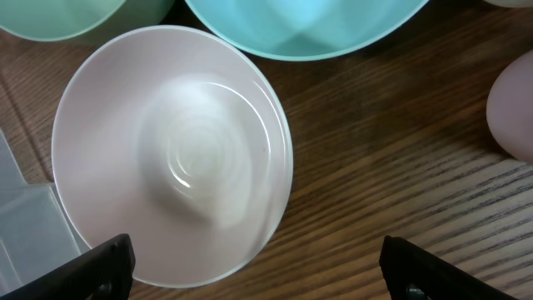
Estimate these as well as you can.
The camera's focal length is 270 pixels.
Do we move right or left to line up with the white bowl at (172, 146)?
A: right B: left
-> B
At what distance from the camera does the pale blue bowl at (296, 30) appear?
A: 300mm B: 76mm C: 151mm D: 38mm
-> C
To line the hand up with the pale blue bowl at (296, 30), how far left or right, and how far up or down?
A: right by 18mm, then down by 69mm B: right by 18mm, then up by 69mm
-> B
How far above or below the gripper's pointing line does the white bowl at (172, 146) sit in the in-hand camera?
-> Up by 2mm
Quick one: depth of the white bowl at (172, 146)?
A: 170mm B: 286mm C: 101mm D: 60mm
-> A
